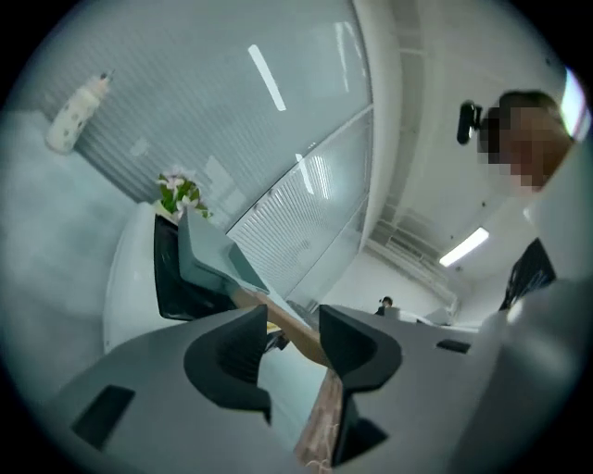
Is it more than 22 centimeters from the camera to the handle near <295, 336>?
No.

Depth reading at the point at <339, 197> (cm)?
Maybe 120.9 centimeters.

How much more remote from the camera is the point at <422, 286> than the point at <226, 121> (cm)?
250.6 centimeters.

